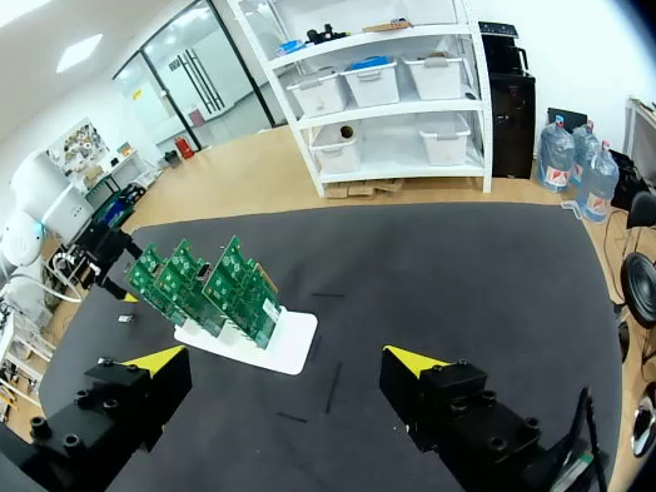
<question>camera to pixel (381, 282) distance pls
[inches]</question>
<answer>13.0</answer>
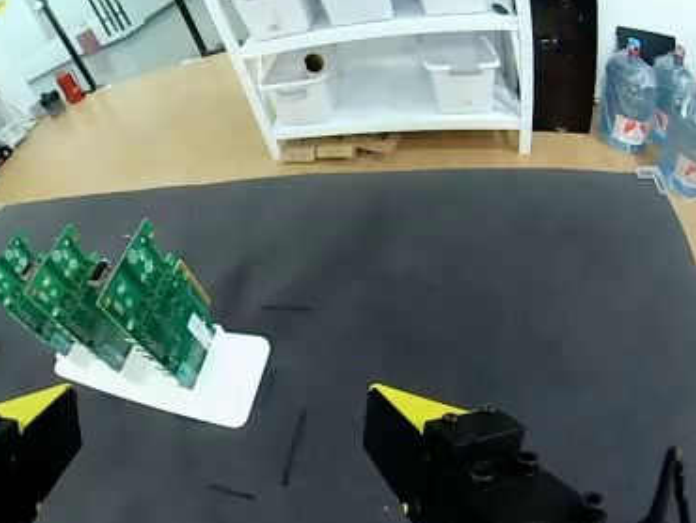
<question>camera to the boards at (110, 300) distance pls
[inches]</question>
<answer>7.4</answer>
